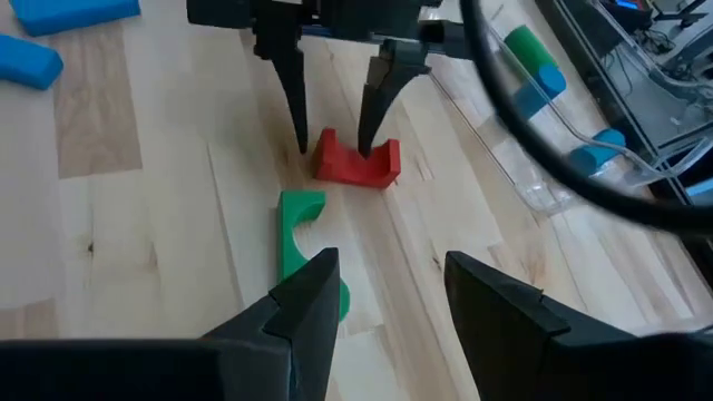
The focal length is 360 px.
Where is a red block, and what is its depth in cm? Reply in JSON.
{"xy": [357, 164], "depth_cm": 27.7}
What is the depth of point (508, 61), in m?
0.412
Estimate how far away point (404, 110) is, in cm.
33.6
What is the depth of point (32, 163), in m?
0.221
